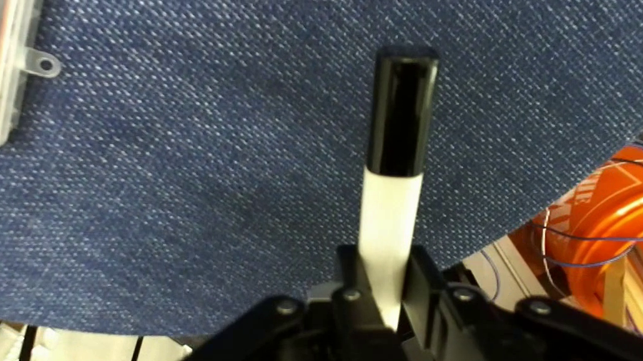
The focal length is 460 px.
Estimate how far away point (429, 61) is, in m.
0.13
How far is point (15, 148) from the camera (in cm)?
22.6
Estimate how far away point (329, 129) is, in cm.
22.6
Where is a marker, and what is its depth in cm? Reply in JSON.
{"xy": [405, 77], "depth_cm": 12.9}
